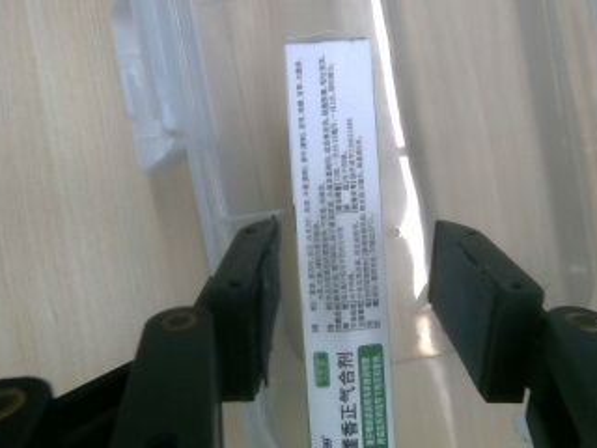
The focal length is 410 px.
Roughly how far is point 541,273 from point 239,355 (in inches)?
8.31

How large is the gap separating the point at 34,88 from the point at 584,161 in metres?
0.306

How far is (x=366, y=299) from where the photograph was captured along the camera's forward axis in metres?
0.127

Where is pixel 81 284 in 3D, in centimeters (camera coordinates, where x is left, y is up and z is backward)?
(12.0, -3.4, -22.9)

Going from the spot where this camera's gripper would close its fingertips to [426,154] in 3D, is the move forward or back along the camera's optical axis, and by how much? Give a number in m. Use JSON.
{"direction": "forward", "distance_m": 0.110}

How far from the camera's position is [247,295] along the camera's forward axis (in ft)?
0.243

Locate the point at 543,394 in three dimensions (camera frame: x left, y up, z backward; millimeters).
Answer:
(-43, -30, -68)

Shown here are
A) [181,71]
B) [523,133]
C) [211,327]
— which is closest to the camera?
[211,327]

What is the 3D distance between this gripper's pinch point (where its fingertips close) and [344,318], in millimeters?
26

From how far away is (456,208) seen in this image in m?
0.224

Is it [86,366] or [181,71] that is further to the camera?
[86,366]

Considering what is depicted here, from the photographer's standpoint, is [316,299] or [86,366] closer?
[316,299]

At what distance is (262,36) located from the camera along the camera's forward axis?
220 millimetres

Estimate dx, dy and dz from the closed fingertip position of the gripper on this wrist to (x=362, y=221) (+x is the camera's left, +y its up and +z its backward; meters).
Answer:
(-0.006, 0.009, -0.014)

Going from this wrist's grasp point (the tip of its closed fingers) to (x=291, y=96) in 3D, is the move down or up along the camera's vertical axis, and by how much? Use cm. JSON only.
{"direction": "up", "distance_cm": 4.8}

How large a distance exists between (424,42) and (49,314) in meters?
0.256

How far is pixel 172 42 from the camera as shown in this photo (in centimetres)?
12.2

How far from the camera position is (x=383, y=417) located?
128 mm

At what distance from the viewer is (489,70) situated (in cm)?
21.8

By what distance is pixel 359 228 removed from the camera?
4.96 inches

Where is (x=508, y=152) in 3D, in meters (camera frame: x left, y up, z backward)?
(-0.118, 0.040, -0.221)

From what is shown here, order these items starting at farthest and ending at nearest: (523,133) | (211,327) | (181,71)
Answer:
(523,133) → (181,71) → (211,327)

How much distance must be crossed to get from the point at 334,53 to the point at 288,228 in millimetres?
117

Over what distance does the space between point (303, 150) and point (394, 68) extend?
12.4cm

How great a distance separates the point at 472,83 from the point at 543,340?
7.41 inches

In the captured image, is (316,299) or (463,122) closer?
(316,299)

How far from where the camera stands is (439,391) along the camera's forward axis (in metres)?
0.228
